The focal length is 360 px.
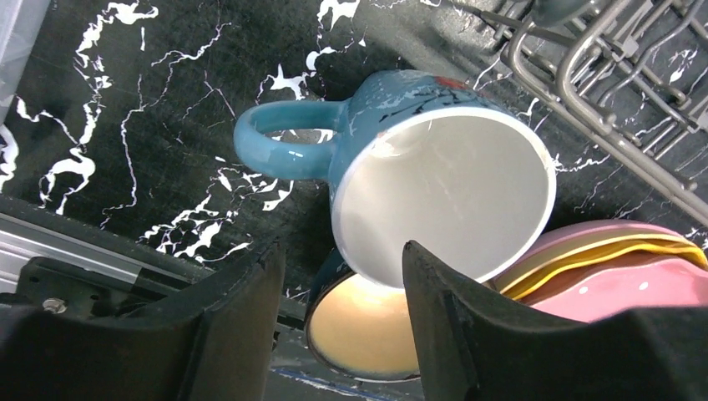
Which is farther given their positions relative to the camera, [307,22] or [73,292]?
[73,292]

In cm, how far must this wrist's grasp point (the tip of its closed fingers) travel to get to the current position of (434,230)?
5.2

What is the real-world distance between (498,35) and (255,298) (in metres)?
0.178

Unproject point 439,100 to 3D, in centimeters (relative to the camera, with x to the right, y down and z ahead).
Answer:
(2.9, -3.3, 11.3)

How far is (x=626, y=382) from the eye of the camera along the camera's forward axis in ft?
0.119

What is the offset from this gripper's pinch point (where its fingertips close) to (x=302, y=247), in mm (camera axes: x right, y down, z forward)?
(-31, 15, 119)

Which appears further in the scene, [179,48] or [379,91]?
[179,48]

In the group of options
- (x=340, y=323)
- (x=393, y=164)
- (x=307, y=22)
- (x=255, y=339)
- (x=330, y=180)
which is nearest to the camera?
(x=255, y=339)

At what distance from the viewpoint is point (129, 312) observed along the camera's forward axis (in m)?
0.282

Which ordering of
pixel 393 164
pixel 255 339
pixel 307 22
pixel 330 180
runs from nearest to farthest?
pixel 255 339 → pixel 330 180 → pixel 307 22 → pixel 393 164

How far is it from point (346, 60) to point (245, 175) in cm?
9.4

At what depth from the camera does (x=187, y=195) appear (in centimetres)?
23.5

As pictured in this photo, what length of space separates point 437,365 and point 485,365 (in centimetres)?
3.6

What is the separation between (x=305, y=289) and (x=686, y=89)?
291 mm

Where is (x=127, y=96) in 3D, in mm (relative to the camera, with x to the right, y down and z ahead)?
(-121, -59, 197)

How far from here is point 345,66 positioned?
19.8 centimetres

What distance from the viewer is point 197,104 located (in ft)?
0.666

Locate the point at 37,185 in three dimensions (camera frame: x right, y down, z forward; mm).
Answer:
(-193, -12, 222)

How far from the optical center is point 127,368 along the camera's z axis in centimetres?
5.1

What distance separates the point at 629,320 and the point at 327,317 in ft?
0.719

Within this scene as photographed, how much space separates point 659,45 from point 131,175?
319mm

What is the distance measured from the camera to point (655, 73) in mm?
214

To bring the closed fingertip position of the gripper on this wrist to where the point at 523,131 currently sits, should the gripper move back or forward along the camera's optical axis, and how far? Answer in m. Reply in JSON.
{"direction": "back", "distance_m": 0.036}

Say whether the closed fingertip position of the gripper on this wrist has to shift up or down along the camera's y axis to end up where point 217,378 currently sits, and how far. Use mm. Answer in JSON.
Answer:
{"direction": "down", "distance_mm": 20}

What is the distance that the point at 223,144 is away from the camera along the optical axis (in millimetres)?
218

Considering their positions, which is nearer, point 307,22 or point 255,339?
point 255,339

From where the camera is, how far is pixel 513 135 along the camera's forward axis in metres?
0.121
